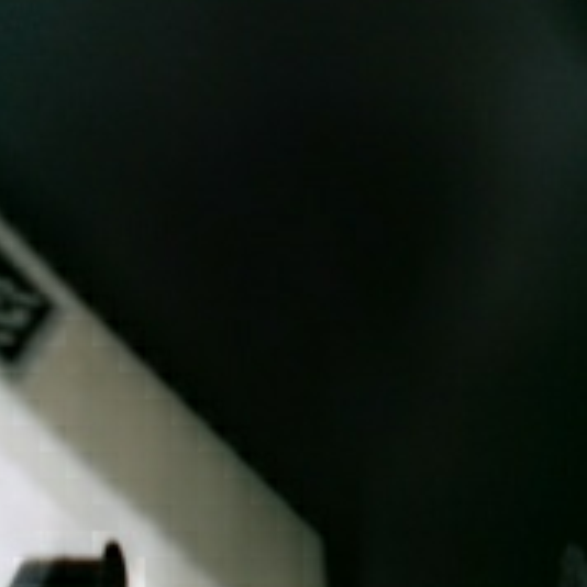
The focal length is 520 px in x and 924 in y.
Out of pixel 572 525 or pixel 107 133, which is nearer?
pixel 107 133

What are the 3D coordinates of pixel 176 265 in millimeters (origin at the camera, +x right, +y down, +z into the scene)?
(-27, -4, 119)

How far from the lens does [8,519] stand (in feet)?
0.404

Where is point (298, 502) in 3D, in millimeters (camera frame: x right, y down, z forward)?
(1, 30, 133)

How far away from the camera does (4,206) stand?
11.6 cm

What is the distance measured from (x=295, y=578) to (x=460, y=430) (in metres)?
0.046

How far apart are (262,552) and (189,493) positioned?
19 millimetres

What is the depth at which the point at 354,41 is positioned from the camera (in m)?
0.114

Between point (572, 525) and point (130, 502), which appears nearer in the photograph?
point (130, 502)

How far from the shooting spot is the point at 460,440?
0.430 ft

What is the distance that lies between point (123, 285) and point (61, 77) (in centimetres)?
2.8

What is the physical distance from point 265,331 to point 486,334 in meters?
0.054

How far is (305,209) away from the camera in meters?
0.119

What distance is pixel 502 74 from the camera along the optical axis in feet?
0.381

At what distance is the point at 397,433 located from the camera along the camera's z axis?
0.130 m

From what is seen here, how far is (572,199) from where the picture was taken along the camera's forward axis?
0.122m

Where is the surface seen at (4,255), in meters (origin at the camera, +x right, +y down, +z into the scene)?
(-0.061, -0.004, 0.112)

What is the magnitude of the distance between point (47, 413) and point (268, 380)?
0.158 feet

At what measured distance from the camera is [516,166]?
0.120 metres

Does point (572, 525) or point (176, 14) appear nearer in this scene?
point (176, 14)

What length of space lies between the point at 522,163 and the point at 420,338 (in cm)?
3.3
